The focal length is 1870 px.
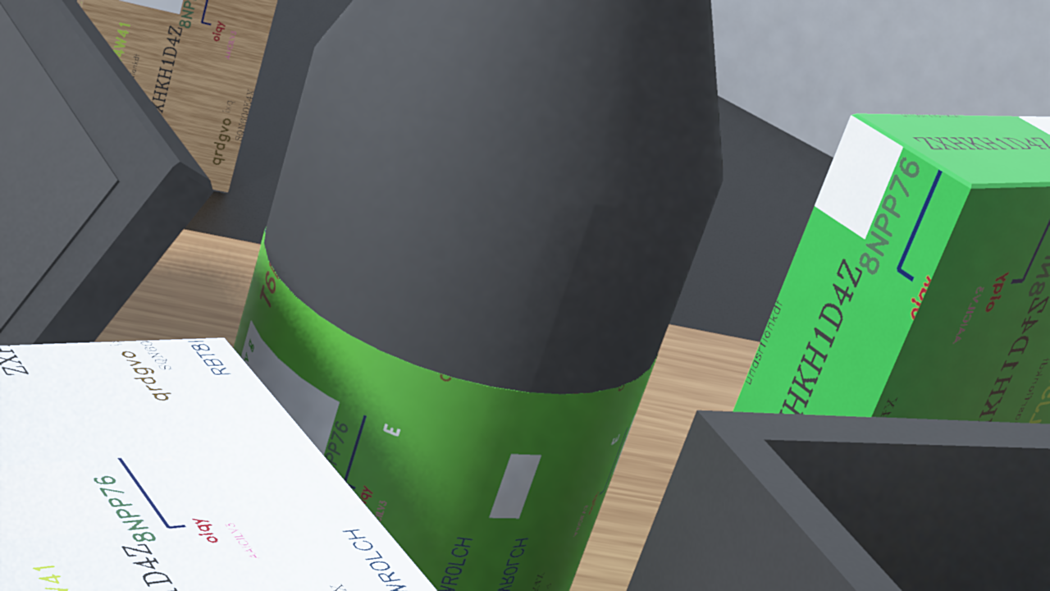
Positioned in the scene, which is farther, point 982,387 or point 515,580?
point 982,387

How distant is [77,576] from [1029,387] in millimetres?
322

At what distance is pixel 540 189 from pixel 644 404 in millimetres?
380

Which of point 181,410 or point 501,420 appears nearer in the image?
point 181,410

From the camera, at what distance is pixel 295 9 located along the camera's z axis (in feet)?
11.828

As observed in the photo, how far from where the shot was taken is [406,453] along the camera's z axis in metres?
0.319

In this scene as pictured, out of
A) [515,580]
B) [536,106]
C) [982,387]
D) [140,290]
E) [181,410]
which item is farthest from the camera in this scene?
[140,290]

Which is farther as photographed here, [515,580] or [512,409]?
[515,580]

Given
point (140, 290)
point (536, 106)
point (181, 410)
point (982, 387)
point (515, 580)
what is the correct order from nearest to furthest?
point (181, 410), point (536, 106), point (515, 580), point (982, 387), point (140, 290)

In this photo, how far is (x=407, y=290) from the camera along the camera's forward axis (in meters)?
0.308

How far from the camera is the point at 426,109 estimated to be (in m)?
0.300

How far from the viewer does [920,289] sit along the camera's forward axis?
0.425m

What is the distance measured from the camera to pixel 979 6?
3.559 m

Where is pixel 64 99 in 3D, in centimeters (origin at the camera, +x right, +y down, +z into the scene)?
(-7.3, -3.1, 29.6)

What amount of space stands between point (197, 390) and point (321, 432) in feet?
0.223

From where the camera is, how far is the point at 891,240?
430 millimetres

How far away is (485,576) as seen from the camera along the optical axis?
33.3 centimetres

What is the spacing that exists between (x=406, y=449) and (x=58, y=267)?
0.071 meters

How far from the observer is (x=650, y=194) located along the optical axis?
1.007ft

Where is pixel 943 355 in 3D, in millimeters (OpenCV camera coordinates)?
(99, 14, 443)

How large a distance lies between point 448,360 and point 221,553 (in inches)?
3.65

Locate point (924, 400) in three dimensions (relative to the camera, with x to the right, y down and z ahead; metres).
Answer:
(0.096, 0.025, 0.449)
